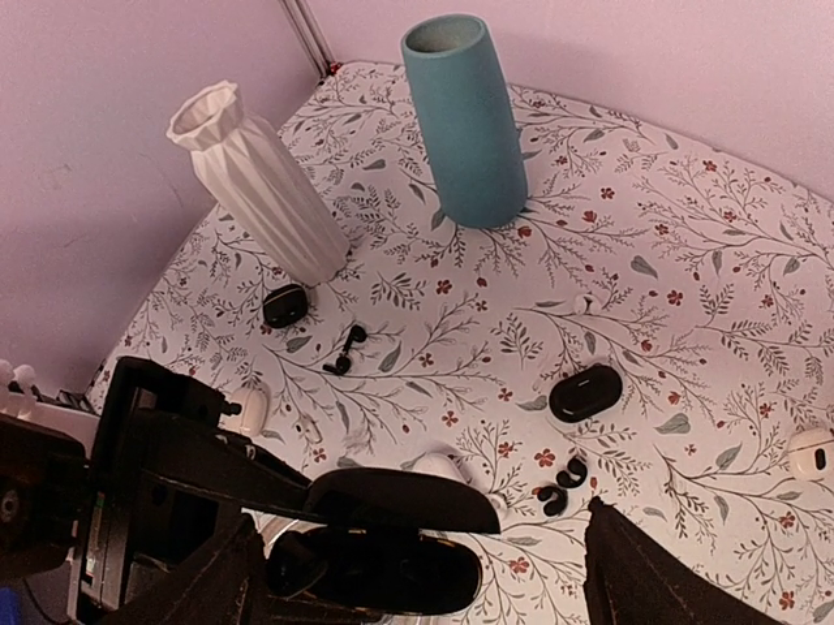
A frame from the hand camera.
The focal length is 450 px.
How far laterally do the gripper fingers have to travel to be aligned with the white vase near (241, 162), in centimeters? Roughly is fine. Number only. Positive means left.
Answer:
14
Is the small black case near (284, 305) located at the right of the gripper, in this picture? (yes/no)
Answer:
No.
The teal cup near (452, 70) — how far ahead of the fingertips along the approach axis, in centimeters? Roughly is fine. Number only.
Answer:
29
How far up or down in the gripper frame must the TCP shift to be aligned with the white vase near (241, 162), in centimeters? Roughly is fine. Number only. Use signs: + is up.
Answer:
6
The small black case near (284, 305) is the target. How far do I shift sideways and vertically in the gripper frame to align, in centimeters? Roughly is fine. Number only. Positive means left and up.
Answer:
(15, -11)
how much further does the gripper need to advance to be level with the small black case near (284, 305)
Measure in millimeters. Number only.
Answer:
367
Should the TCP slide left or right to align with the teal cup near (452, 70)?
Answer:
right
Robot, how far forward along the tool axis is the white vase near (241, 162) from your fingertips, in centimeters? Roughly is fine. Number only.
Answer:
29
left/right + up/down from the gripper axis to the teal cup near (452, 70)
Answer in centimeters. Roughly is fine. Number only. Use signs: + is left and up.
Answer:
(-3, 12)
